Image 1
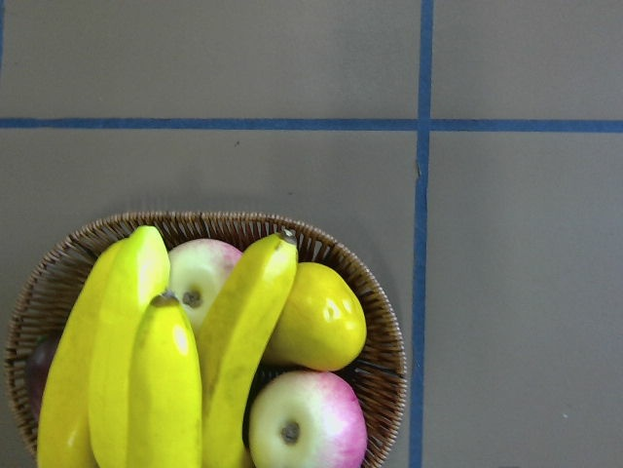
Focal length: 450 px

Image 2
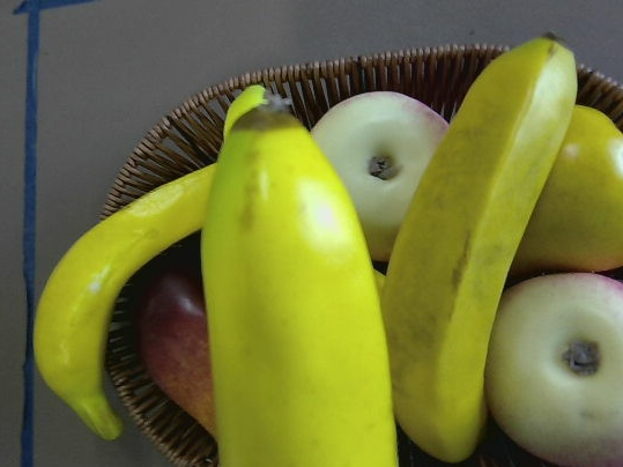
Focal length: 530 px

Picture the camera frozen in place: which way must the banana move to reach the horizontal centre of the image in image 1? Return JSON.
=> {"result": "right"}
